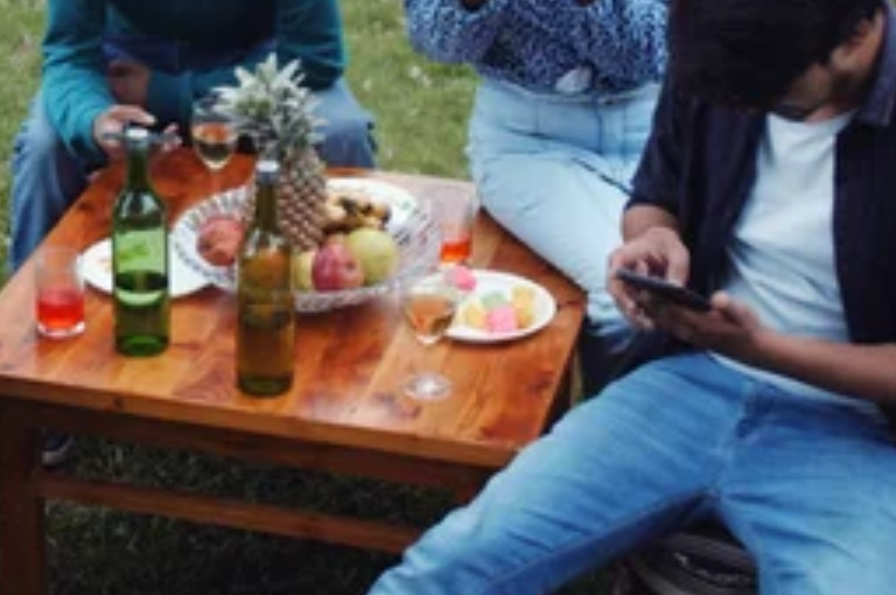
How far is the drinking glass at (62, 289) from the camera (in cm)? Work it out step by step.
Opposite edges: (57, 247), (59, 341)
True size ≈ 17.3 cm
Apparent size = √((59 − 57)² + (341 − 247)²) = 94 px
Focal length ≈ 1920 px
Depth = focal length × true size ÷ apparent size = 1920 × 17.3 ÷ 94 = 353.4 cm
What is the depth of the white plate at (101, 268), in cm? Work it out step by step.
Opposite edges: (76, 259), (210, 285)
True size ≈ 26.7 cm
Apparent size = √((210 − 76)² + (285 − 259)²) = 136 px
Depth = focal length × true size ÷ apparent size = 1920 × 26.7 ÷ 136 = 376.9 cm
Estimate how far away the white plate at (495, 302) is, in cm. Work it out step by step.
Opposite edges: (456, 308), (557, 308)
True size ≈ 19.4 cm
Apparent size = 557 − 456 = 101 px
Depth = focal length × true size ÷ apparent size = 1920 × 19.4 ÷ 101 = 368.8 cm
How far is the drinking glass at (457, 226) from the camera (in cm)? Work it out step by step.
Opposite edges: (457, 185), (457, 267)
True size ≈ 17.3 cm
Apparent size = 267 − 185 = 82 px
Depth = focal length × true size ÷ apparent size = 1920 × 17.3 ÷ 82 = 405.1 cm
